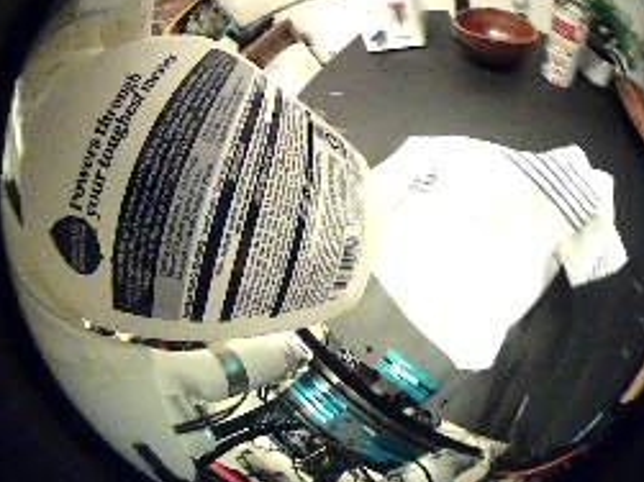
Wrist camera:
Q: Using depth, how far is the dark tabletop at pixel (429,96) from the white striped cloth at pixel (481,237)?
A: 11.0 inches.
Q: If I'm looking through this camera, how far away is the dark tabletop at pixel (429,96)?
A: 10.1 inches.
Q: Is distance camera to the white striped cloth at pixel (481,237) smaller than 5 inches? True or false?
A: False.
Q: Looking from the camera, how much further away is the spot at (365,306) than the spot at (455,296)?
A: 2.9 inches.
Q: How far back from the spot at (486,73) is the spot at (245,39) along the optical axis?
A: 21.8 inches.
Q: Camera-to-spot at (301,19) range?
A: 24.9 inches.
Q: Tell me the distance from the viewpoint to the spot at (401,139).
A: 11.0 inches.
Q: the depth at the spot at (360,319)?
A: 11.0 inches.
